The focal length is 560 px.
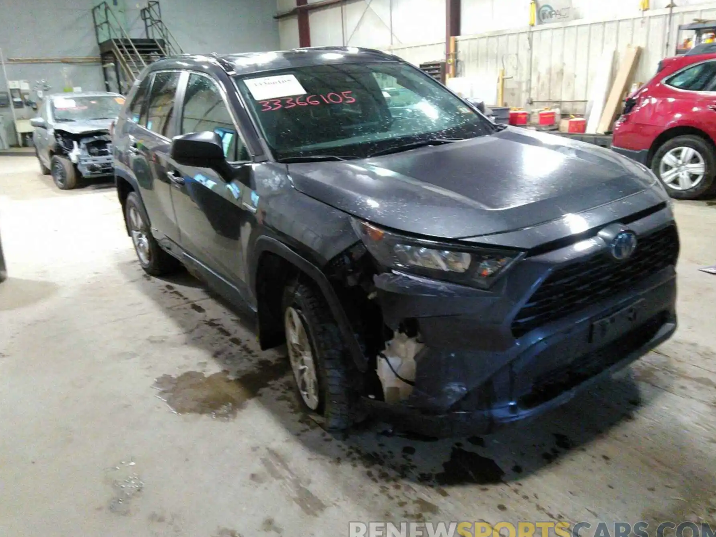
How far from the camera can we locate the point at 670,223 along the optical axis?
226cm

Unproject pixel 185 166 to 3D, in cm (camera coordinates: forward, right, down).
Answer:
(324, -100, -59)

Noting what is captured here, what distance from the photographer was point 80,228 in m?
6.63

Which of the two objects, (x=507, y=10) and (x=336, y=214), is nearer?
(x=336, y=214)

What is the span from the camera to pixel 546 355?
6.24 feet

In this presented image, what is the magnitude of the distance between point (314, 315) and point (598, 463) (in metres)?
1.28

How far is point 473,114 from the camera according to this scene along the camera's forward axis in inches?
126

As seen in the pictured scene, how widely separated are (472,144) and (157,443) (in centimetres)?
205

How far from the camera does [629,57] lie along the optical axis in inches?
364

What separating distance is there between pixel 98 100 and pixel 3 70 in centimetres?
875

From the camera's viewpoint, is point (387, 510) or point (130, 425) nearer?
point (387, 510)

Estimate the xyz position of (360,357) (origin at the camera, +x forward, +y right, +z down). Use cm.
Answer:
(204, 1, 33)

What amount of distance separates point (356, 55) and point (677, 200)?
460cm

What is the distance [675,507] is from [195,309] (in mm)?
3139

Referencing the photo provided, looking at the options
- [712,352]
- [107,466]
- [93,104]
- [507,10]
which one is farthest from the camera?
[507,10]

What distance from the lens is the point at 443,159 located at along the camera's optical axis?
246 centimetres

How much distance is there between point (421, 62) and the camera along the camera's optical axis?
44.6ft

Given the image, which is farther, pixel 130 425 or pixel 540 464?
pixel 130 425

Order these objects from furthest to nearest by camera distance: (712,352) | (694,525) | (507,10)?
(507,10) → (712,352) → (694,525)

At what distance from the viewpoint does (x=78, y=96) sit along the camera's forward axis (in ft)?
32.0

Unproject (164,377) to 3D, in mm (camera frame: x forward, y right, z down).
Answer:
(3130, -1085, 609)

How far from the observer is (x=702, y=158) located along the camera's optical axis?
588 cm

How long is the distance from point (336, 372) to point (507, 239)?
87cm
